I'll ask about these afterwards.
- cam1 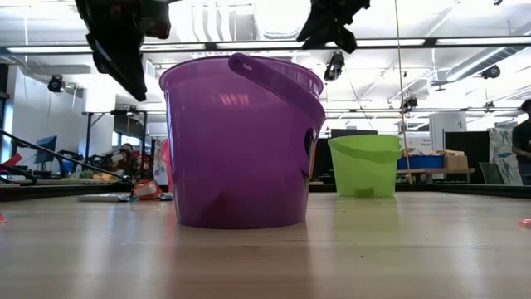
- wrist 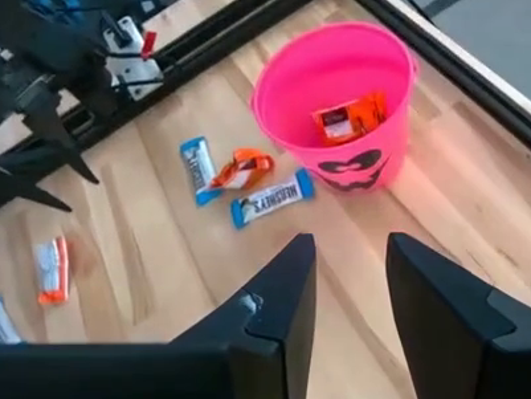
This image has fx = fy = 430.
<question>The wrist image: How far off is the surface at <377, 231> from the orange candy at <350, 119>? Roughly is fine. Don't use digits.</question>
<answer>twelve centimetres</answer>
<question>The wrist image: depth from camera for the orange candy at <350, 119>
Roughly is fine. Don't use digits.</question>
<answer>forty-five centimetres</answer>
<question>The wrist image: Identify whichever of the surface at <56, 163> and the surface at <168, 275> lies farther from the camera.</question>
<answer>the surface at <56, 163></answer>
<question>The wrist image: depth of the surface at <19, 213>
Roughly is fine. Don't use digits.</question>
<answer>sixty-three centimetres</answer>
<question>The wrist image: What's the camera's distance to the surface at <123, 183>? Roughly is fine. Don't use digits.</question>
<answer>fifty-eight centimetres</answer>
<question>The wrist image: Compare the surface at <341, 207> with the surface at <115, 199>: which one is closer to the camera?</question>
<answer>the surface at <341, 207></answer>
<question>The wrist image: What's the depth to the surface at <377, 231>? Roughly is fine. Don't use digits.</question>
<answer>forty-two centimetres</answer>
